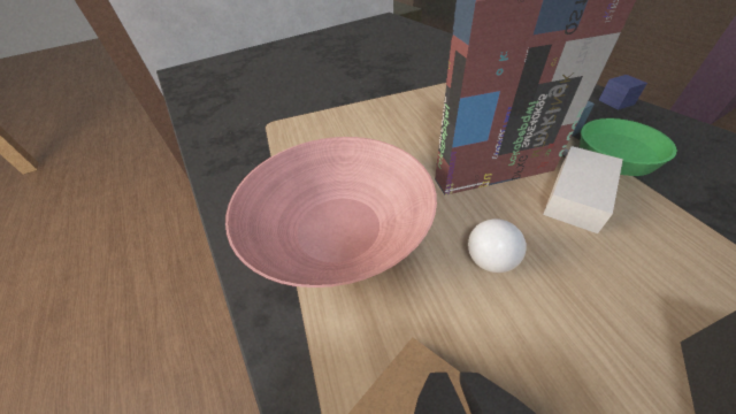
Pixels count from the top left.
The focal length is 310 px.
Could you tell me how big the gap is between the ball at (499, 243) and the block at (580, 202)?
55 millimetres

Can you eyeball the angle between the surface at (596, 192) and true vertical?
90 degrees

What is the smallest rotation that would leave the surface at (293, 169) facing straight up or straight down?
44 degrees

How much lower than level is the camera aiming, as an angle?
46 degrees

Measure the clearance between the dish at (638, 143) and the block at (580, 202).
7 millimetres

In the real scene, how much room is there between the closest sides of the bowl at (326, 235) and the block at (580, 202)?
102 millimetres

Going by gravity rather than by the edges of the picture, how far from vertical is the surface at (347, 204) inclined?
88 degrees

